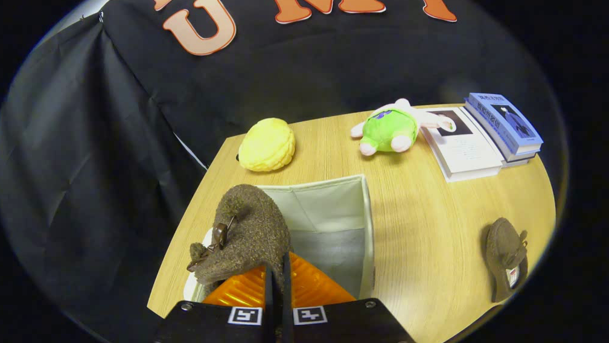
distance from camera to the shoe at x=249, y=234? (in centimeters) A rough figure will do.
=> 13 centimeters.
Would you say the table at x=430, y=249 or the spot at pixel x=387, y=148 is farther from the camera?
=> The spot at pixel x=387, y=148.
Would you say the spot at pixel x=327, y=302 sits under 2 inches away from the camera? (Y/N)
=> N.
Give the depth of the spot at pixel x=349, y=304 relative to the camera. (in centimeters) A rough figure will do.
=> 7 centimeters.
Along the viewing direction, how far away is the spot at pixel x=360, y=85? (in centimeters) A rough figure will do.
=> 62 centimeters.
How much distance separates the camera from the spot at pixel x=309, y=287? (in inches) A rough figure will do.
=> 4 inches.
